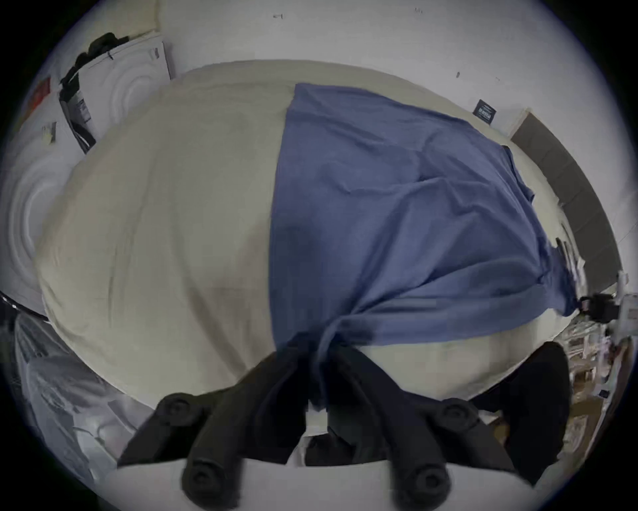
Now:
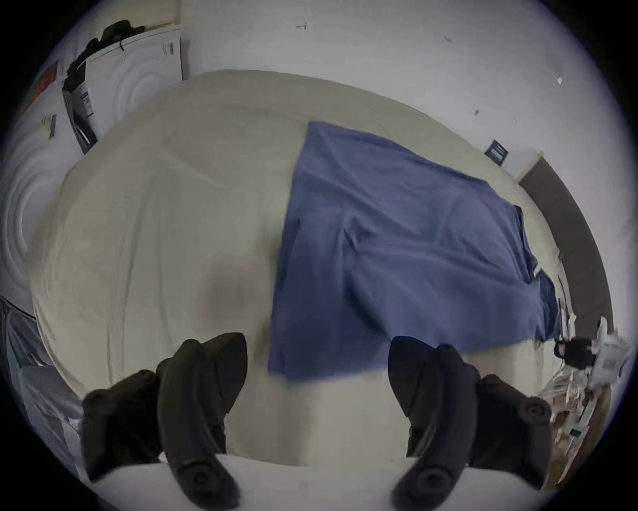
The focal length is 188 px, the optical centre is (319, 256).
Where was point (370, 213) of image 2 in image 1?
[355, 133]
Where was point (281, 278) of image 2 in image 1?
[282, 171]
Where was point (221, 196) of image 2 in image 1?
[228, 133]
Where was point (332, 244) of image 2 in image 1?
[323, 149]
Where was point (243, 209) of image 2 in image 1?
[247, 136]
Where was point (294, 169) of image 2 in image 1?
[287, 111]
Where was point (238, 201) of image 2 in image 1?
[243, 133]
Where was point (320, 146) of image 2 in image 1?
[307, 97]
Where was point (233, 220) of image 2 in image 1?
[239, 143]
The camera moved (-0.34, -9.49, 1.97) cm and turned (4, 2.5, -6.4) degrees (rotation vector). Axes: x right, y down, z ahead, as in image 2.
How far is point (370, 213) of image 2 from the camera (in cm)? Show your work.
Same point in image 1: (355, 133)
Lens distortion: too large to triangulate
Depth by eye ≈ 20.9 cm
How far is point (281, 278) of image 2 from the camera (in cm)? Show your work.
Same point in image 1: (282, 171)
Lens distortion: too large to triangulate
Depth by eye ≈ 15.6 cm
